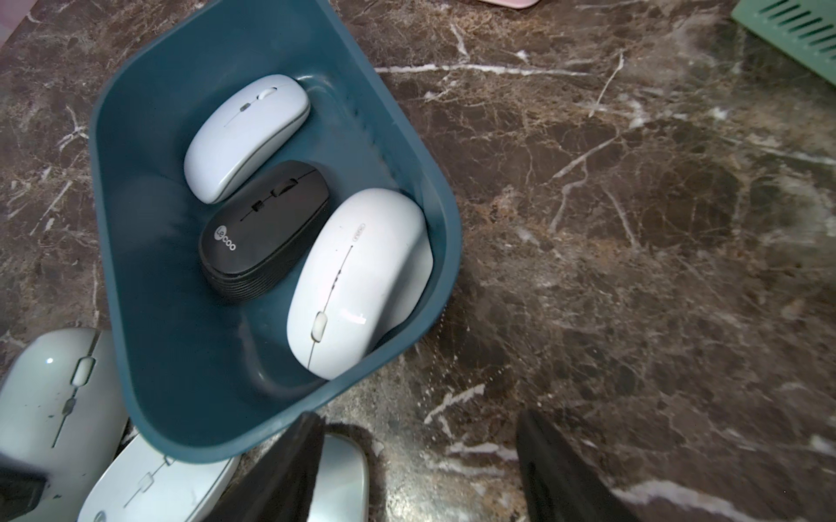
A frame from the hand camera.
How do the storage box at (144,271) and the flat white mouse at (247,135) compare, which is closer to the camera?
storage box

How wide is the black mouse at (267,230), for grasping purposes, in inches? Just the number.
2.2

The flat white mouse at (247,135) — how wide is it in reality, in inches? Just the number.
2.0

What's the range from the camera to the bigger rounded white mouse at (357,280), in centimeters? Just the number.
15.5

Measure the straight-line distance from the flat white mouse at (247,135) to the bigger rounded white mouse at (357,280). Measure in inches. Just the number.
5.5

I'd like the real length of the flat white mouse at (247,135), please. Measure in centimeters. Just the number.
10.8

